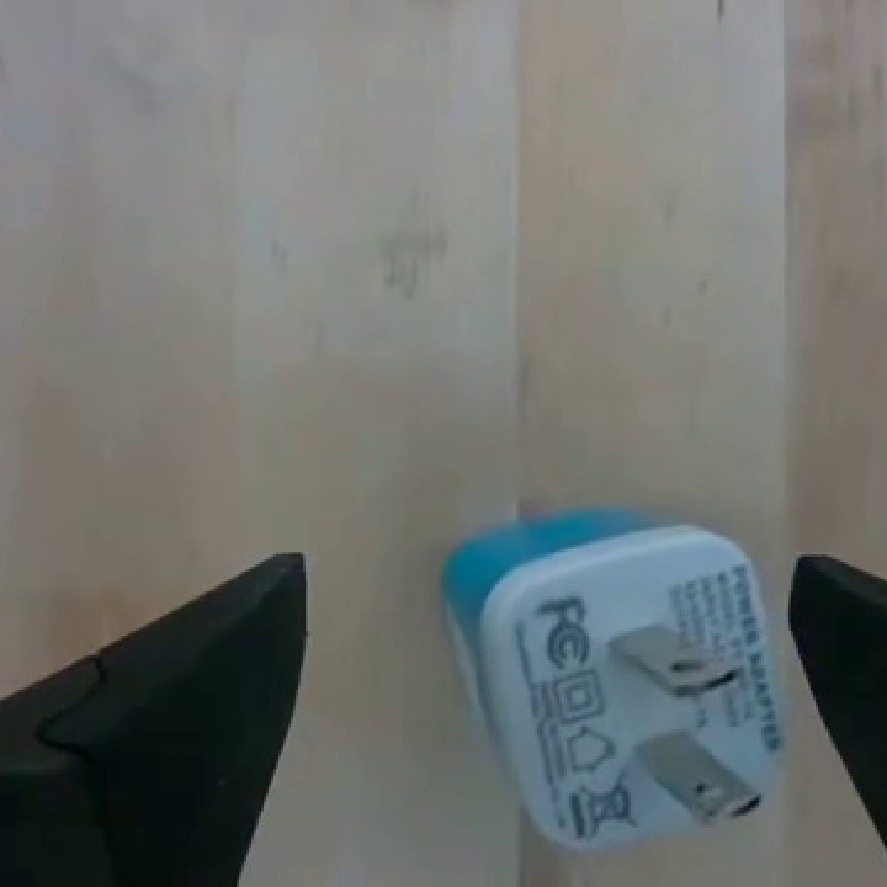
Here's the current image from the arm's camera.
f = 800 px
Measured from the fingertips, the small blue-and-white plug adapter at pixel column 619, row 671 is 16 millimetres away.
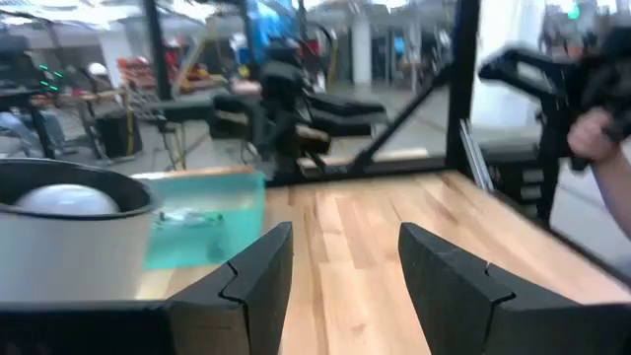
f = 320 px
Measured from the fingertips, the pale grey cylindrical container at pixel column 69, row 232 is 152 millimetres away.
